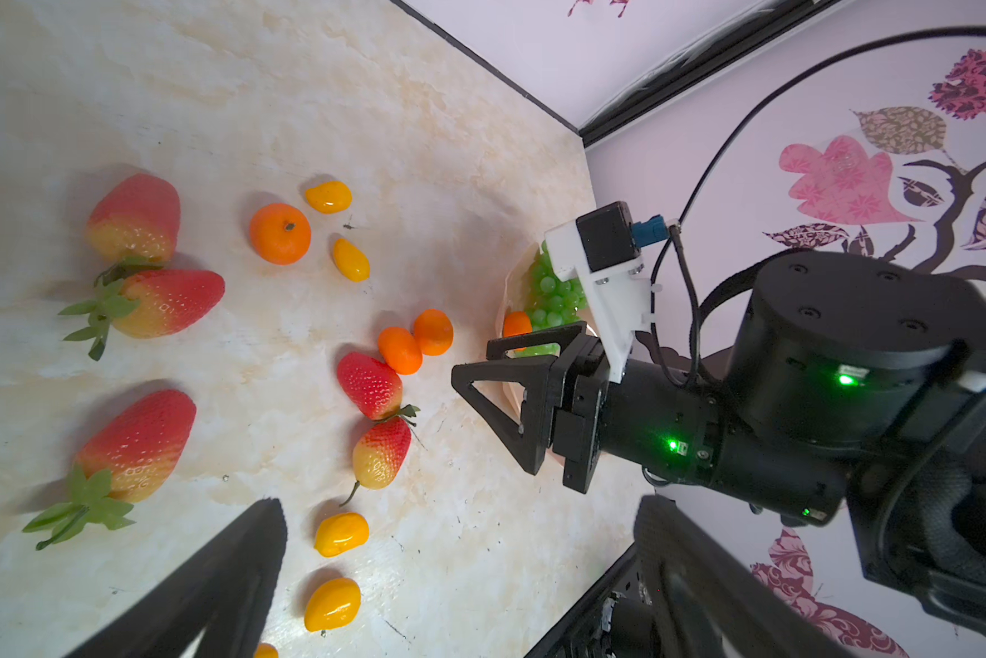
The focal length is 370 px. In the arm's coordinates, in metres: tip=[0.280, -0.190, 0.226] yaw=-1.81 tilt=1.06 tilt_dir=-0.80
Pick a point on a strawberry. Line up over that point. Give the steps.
Strawberry: at (126, 459)
Going straight down, the gripper lands at: (231, 486)
Error right in the picture: about -0.057 m
Error up in the picture: about 0.016 m
Picture right, in the arm's axes = (cos(yaw), sin(yaw)) = (cos(-1.81), sin(-1.81)) = (-0.237, -0.972)
Picture up, in the arm's axes = (-sin(yaw), cos(yaw)) = (0.972, -0.237)
Move = error right * picture right + error up * picture up = -0.057 * (-0.237, -0.972) + 0.016 * (0.972, -0.237) = (0.029, 0.052) m
Goal = tip + move = (0.280, -0.190) + (0.029, 0.052) = (0.309, -0.138) m
Length of the move = sqrt(0.029^2 + 0.052^2) = 0.060 m
Lined up before moving (within 0.02 m)? 0.060 >= 0.02, so no
